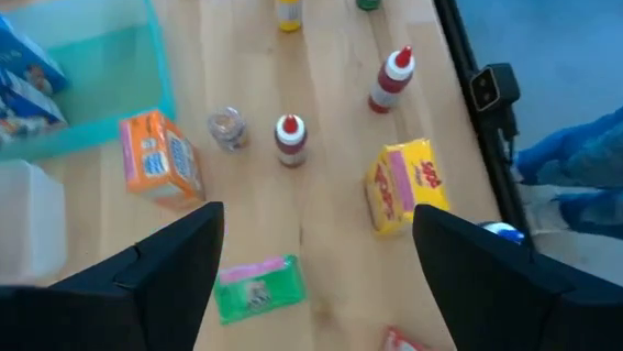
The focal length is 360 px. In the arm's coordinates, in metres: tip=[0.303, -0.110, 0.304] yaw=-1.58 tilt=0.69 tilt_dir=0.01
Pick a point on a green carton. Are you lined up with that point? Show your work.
Green carton: at (256, 287)
Where the gripper would land if it went straight down: (301, 266)
Error right in the picture ~ -0.038 m
Error up in the picture ~ -0.022 m
Picture right, in the arm's axes = (cos(yaw), sin(yaw)) = (cos(-1.58), sin(-1.58)) = (-0.009, -1.000)
Picture up, in the arm's axes = (-sin(yaw), cos(yaw)) = (1.000, -0.009)
Move = error right * picture right + error up * picture up = -0.038 * (-0.009, -1.000) + (-0.022) * (1.000, -0.009) = (-0.022, 0.038) m
New position = tip + move = (0.303, -0.110) + (-0.022, 0.038) = (0.281, -0.072) m
Length of the move = sqrt((-0.022)**2 + 0.038**2) = 0.044 m
Lined up (within 0.02 m)? 0.044 >= 0.02, so no
